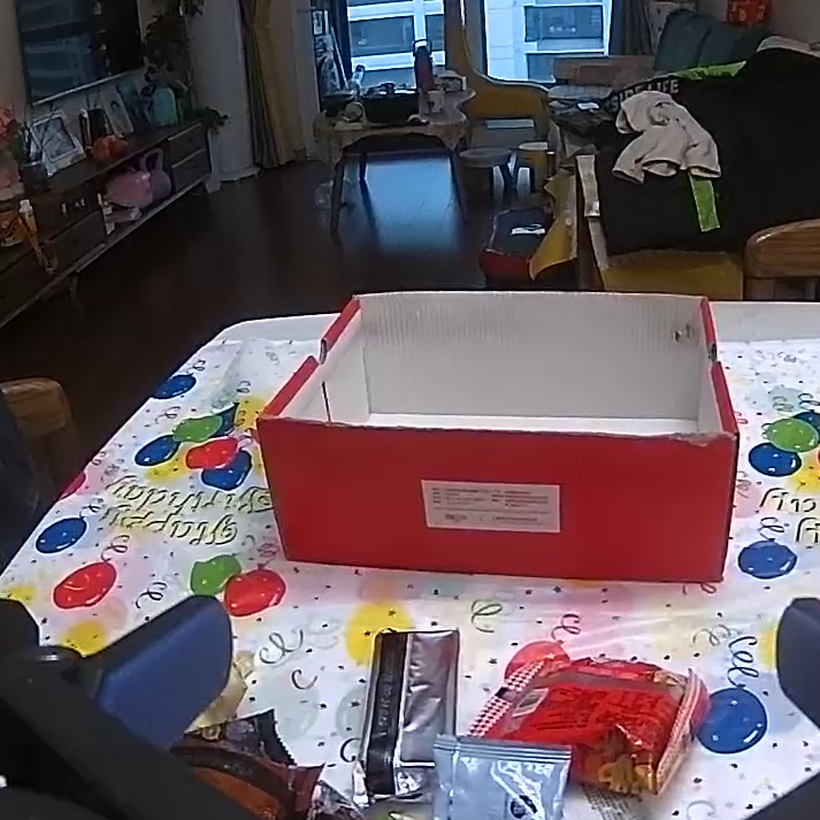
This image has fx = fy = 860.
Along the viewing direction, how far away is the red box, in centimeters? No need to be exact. about 48 cm
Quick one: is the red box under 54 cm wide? yes
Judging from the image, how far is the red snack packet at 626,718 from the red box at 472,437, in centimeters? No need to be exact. about 18 cm
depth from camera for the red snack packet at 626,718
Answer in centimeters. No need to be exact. about 36 cm
